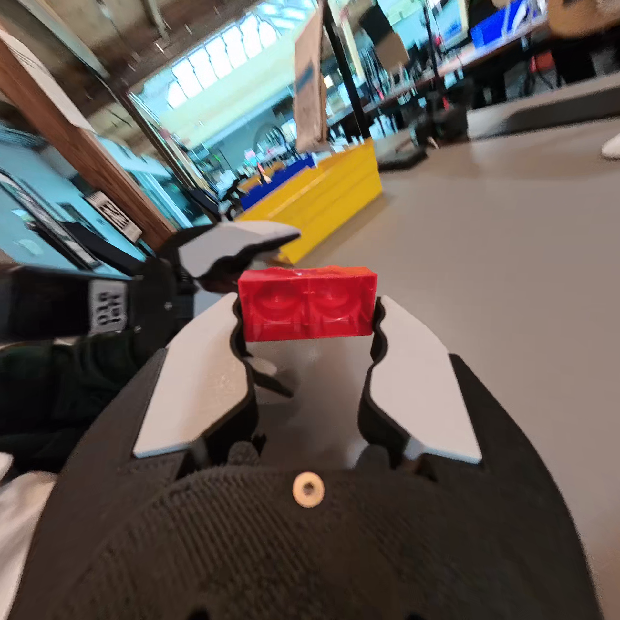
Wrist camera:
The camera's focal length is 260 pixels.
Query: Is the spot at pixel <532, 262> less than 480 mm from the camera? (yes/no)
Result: Yes.
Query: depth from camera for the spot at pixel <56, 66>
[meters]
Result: 3.761 m.
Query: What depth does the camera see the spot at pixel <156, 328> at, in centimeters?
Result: 19.6 cm.
